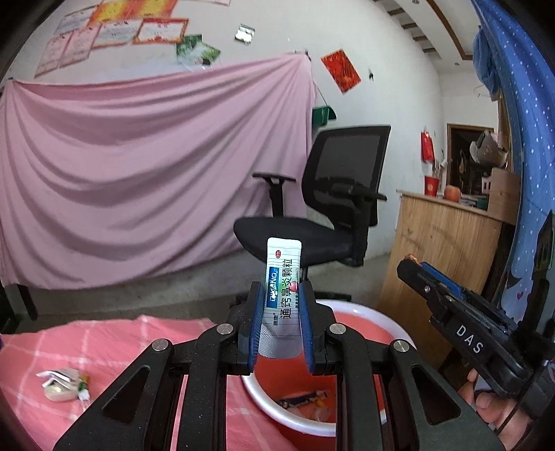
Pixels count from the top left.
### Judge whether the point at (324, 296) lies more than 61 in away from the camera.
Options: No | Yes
No

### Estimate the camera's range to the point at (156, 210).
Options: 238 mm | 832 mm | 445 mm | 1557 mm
832 mm

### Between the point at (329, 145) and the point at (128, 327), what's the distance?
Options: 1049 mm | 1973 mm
1049 mm

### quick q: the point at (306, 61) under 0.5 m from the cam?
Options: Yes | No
No

